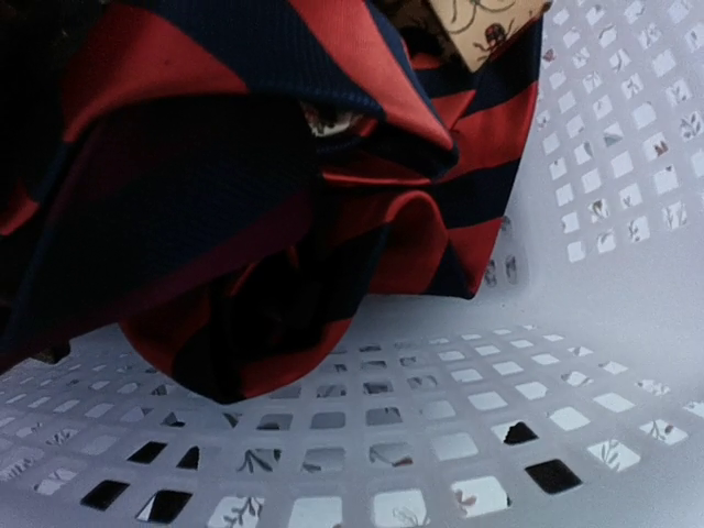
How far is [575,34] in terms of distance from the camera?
0.529 ft

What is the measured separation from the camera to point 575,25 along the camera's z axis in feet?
0.54

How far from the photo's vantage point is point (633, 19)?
0.536 ft

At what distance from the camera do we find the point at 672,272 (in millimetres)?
132

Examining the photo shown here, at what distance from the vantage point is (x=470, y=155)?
14.7 cm

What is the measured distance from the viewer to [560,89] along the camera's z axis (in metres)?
0.15

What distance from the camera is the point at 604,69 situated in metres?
0.16

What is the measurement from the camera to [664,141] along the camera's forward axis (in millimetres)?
146

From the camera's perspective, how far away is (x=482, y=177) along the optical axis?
14.8 centimetres

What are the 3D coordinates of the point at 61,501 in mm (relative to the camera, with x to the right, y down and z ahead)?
(-57, 48, 48)
